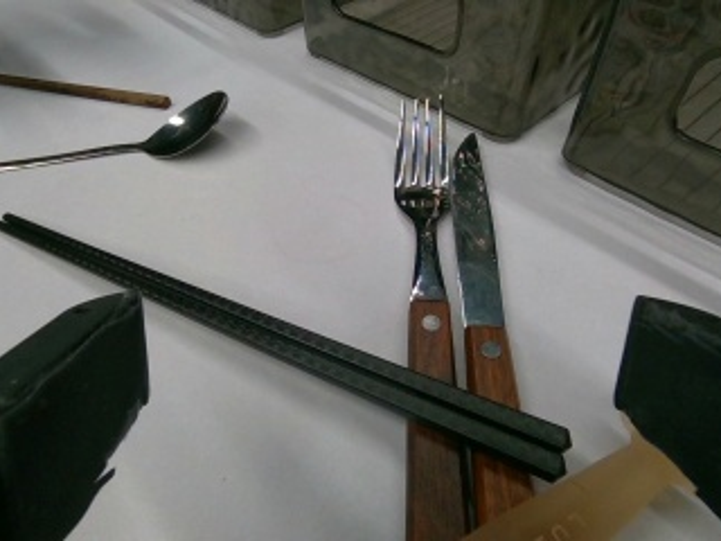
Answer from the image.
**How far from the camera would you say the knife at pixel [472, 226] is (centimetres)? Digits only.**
18.9

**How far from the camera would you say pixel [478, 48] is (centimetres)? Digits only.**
20.8

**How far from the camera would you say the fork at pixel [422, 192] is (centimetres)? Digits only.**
20.5

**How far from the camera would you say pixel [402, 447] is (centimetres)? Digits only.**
14.0

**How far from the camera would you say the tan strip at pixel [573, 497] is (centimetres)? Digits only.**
11.1

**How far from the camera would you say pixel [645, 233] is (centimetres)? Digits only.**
18.8

